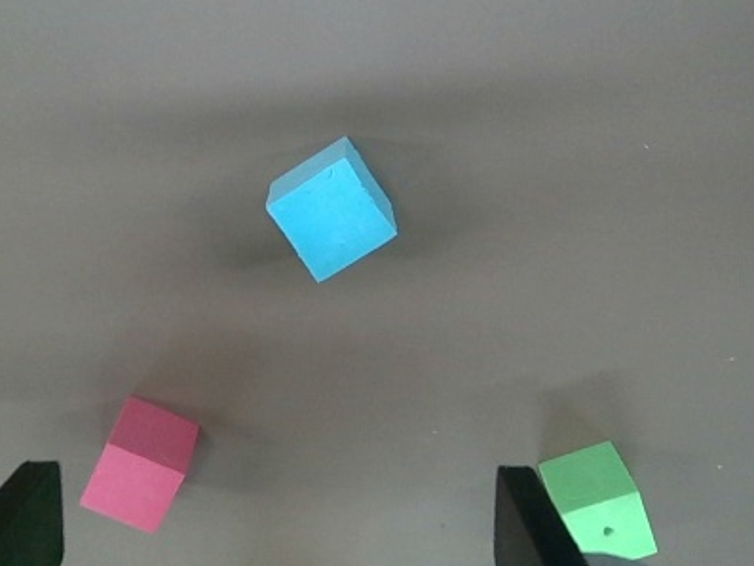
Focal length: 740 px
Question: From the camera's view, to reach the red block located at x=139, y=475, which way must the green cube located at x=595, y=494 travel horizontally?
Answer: Left.

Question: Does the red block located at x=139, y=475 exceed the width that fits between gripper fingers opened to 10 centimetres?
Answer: No.

